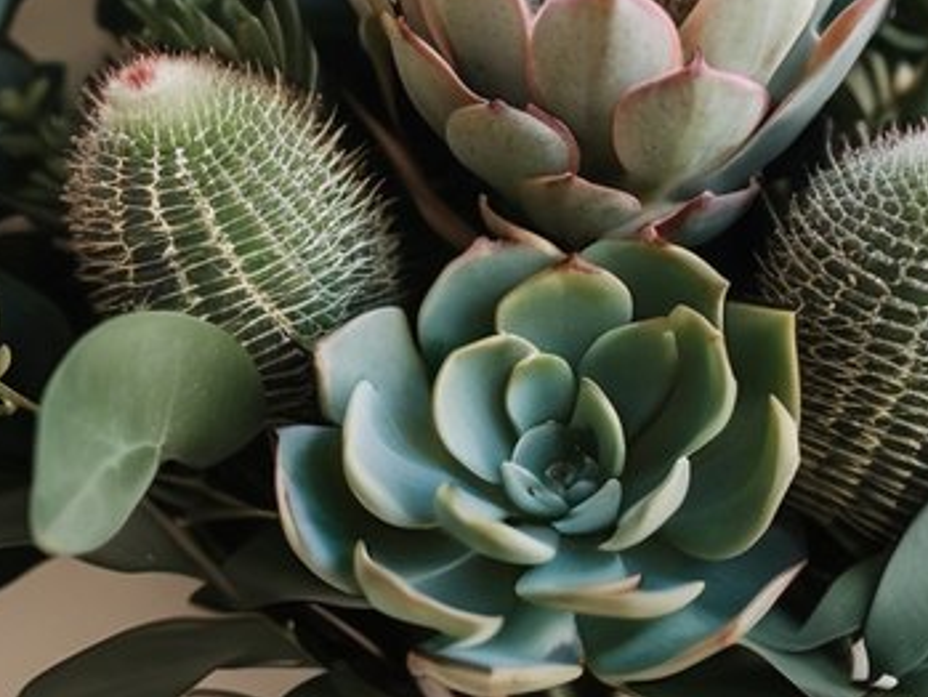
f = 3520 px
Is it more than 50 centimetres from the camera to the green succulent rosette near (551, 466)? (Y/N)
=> Y.
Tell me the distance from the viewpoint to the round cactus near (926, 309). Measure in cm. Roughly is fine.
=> Approximately 64 centimetres.
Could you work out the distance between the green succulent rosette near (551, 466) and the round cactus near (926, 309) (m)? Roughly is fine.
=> Somewhere around 0.07 metres.
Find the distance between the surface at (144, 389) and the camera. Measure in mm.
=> Roughly 613 millimetres from the viewpoint.
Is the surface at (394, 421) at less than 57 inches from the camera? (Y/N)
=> Y.
